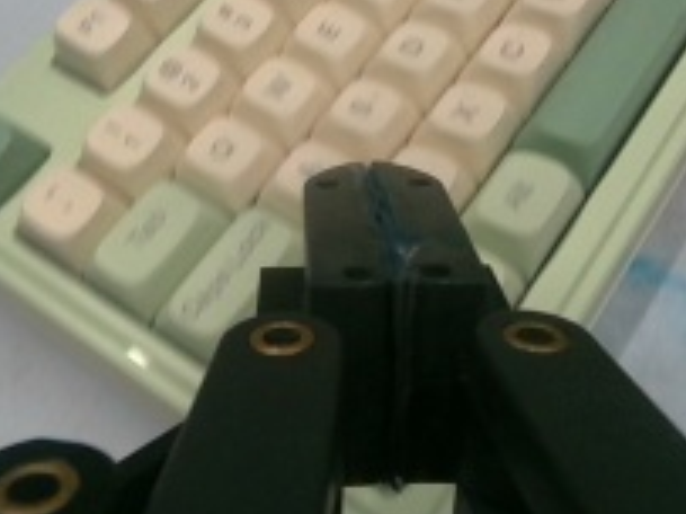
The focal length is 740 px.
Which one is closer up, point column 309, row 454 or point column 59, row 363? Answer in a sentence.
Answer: The nearer one is point column 309, row 454.
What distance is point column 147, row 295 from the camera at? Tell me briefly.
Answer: 0.140 m.
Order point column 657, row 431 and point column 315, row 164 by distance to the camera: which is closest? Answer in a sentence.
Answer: Point column 657, row 431 sits closer.
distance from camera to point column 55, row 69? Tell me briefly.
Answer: 0.173 m.
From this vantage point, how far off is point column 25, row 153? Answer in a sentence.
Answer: It's 0.157 m away.
